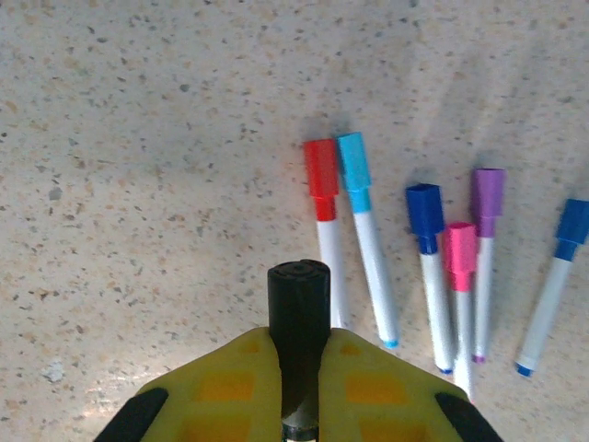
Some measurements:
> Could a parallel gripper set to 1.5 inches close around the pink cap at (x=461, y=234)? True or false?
true
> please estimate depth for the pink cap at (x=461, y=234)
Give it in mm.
177 millimeters
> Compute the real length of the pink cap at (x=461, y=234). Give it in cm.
3.6 centimeters
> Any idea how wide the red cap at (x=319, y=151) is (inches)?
0.5 inches
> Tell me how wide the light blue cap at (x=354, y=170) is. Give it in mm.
11 millimeters
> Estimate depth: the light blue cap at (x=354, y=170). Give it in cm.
15.2 centimeters
